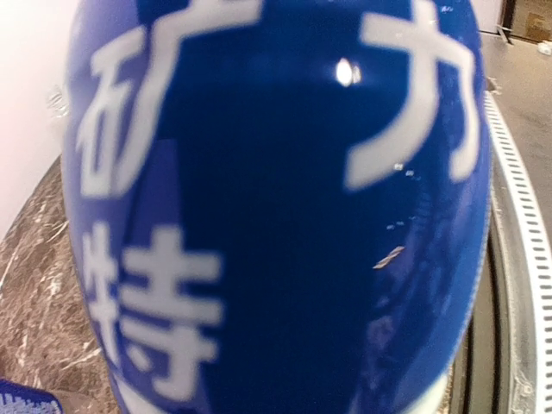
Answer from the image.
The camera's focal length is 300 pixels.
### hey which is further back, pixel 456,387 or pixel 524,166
pixel 524,166

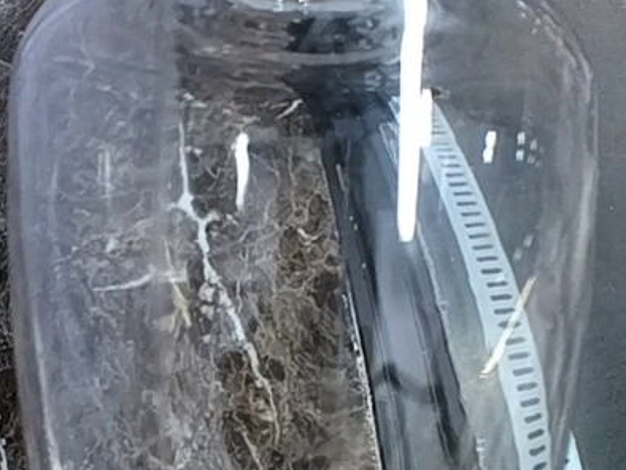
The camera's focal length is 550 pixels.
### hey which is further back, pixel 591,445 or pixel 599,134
pixel 599,134

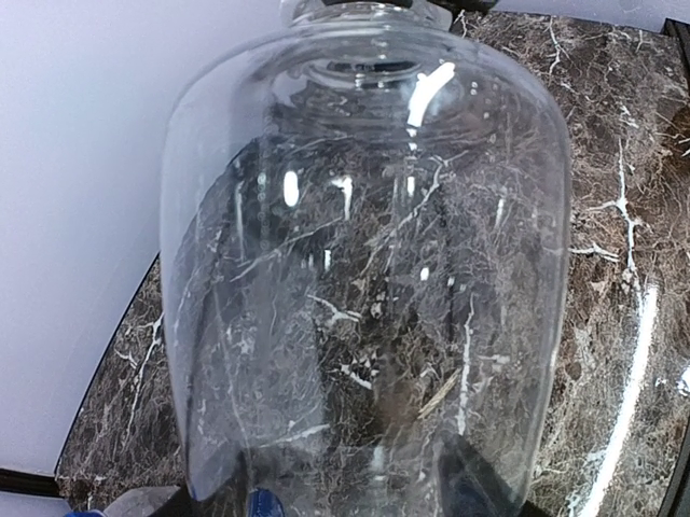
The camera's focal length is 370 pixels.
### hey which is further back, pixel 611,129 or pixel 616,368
pixel 611,129

